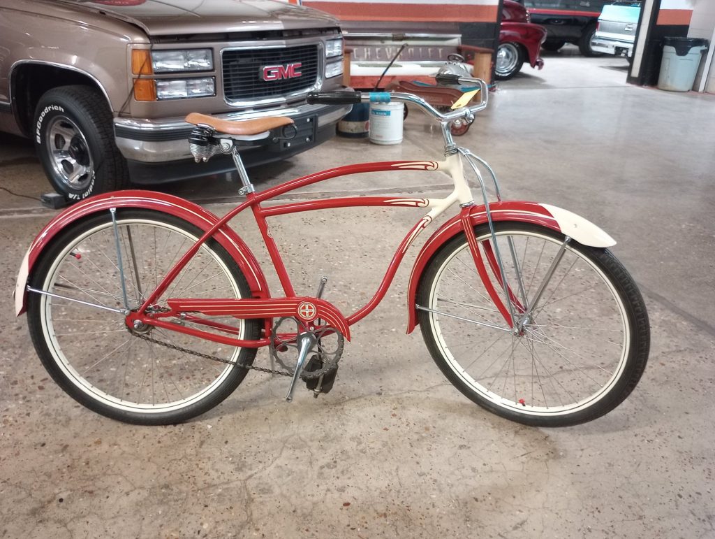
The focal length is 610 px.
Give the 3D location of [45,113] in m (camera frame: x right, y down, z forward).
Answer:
(-2.04, -1.01, 4.00)

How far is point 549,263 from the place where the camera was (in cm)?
357

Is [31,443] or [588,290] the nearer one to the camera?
[31,443]

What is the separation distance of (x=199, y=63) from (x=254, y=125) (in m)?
1.92

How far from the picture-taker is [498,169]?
525cm

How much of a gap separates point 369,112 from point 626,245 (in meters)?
2.94

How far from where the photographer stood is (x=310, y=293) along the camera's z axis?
10.3 ft

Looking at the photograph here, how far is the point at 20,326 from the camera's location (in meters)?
2.78

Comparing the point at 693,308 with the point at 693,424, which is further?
the point at 693,308

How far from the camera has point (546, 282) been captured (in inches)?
82.8

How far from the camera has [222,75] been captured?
3.76 metres

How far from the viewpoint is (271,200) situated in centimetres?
425

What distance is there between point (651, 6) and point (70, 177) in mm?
9070

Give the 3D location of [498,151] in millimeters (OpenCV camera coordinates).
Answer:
(1334, -1119, 5824)

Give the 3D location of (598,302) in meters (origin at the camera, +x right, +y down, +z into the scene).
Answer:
(1.23, 0.17, 3.12)

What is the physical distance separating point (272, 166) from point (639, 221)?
2826 millimetres

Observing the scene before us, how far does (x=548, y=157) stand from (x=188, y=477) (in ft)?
15.3

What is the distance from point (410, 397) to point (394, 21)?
6470 mm

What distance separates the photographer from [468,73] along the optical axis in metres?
7.12

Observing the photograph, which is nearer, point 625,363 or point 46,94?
point 625,363

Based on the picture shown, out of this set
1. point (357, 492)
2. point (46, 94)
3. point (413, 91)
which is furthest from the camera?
point (413, 91)

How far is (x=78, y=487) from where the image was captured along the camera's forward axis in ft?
6.45

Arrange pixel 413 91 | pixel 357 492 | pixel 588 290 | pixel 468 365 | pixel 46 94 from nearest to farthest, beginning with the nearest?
pixel 357 492 → pixel 468 365 → pixel 588 290 → pixel 46 94 → pixel 413 91
